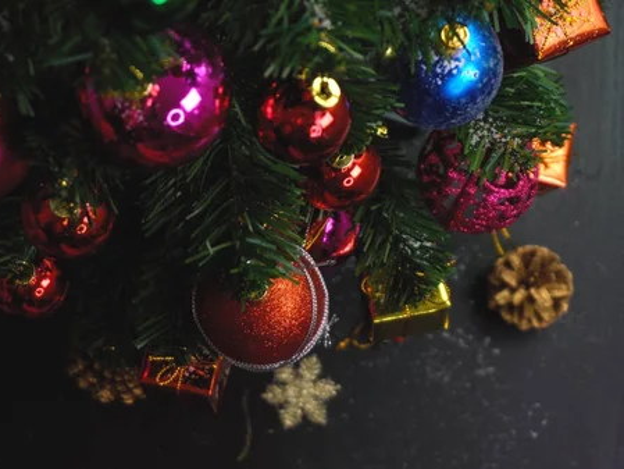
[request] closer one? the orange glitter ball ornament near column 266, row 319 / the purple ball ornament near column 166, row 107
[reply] The purple ball ornament, by the look of it.
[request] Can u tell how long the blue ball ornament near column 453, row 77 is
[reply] Probably 2.1 in.
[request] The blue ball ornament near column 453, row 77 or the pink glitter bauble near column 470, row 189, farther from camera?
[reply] The pink glitter bauble, I'd say.
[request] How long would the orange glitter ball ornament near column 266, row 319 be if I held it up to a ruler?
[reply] Around 2.3 in long.
